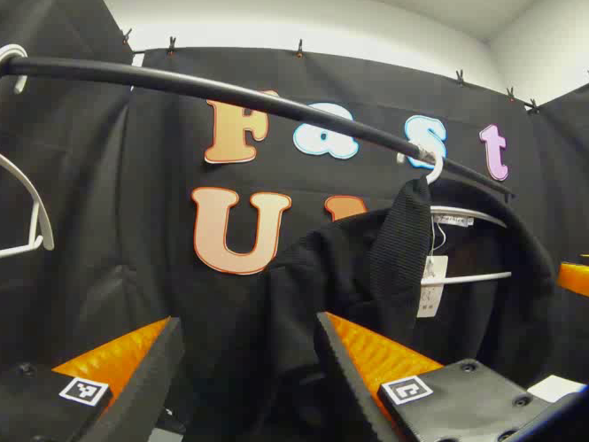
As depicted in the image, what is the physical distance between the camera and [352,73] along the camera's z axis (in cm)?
110.2

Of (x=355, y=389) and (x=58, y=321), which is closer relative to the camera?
(x=355, y=389)

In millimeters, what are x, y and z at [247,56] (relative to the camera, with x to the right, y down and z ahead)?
(-192, -869, 1102)

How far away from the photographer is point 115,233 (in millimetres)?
884

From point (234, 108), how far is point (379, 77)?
67.9 centimetres

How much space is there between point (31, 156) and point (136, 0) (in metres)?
2.048

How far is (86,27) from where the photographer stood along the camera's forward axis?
499mm

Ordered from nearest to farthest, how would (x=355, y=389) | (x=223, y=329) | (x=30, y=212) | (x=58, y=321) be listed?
1. (x=355, y=389)
2. (x=30, y=212)
3. (x=58, y=321)
4. (x=223, y=329)

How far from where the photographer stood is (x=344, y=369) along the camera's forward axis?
0.098 meters

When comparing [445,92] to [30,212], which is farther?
[445,92]

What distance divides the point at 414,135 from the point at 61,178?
1215 millimetres

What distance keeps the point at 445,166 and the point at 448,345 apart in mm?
275

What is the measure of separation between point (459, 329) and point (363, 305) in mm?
141

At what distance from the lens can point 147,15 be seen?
131.7cm

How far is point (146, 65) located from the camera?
1051 mm

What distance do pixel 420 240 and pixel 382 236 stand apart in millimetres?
45

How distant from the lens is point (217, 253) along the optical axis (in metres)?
0.971

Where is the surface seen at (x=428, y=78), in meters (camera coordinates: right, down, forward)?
(0.668, -0.723, 1.074)

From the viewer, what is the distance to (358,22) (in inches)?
58.87

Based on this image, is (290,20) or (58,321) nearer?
(58,321)

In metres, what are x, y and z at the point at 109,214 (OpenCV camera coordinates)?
(-0.650, -0.009, 0.851)

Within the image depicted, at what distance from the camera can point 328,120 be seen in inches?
10.66

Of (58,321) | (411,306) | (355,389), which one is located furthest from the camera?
(58,321)
